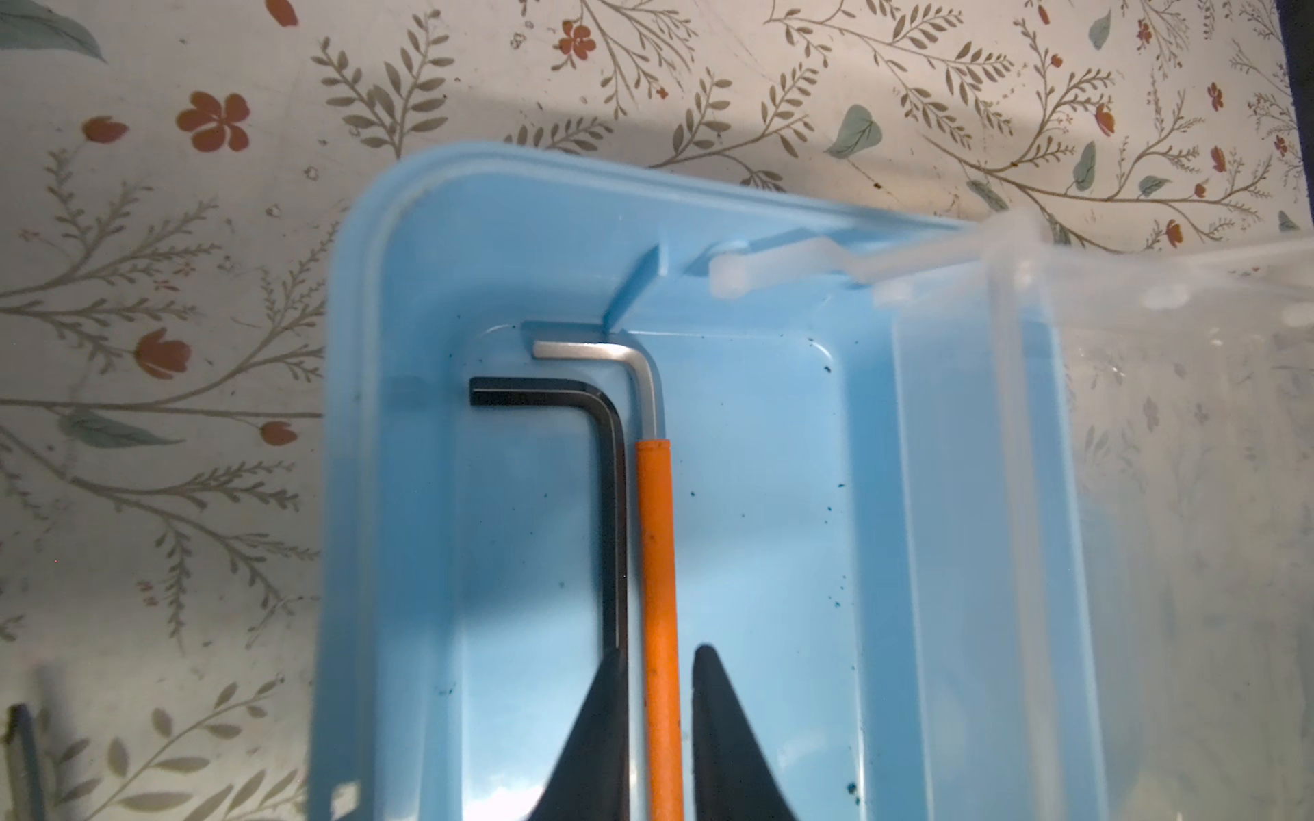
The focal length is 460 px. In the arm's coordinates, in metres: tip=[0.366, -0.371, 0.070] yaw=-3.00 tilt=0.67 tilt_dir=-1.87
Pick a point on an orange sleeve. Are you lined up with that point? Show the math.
Orange sleeve: at (657, 569)
Going straight down, the gripper lands at: (601, 612)
Gap right in the image ~ 0.015 m
Gap up in the image ~ 0.013 m
Image right, in the arm's axes = (cos(yaw), sin(yaw)) = (cos(-3.00), sin(-3.00)) = (-0.990, -0.141)
Image up, in the arm's axes = (-sin(yaw), cos(yaw)) = (0.141, -0.990)
Move = gap right * image right + gap up * image up = 0.015 * (-0.990, -0.141) + 0.013 * (0.141, -0.990) = (-0.013, -0.015) m
Goal = tip + move = (0.366, -0.371) + (-0.013, -0.015) = (0.353, -0.386) m
Distance to move = sqrt((-0.013)**2 + (-0.015)**2) = 0.01985 m
Lined up (within 0.02 m)? 0.01985 < 0.02, so yes
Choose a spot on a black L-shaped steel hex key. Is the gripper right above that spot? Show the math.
Black L-shaped steel hex key: at (612, 512)
Going straight down, the gripper lands at: (601, 612)
Gap right in the image ~ 0.003 m
Gap up in the image ~ 0.028 m
Image right, in the arm's axes = (cos(yaw), sin(yaw)) = (cos(-3.00), sin(-3.00)) = (-0.990, -0.141)
Image up, in the arm's axes = (-sin(yaw), cos(yaw)) = (0.141, -0.990)
Move = gap right * image right + gap up * image up = 0.003 * (-0.990, -0.141) + 0.028 * (0.141, -0.990) = (0.001, -0.028) m
Goal = tip + move = (0.366, -0.371) + (0.001, -0.028) = (0.367, -0.399) m
Distance to move = sqrt(0.001**2 + (-0.028)**2) = 0.028 m
Lined up (within 0.02 m)? 0.028 >= 0.02, so no
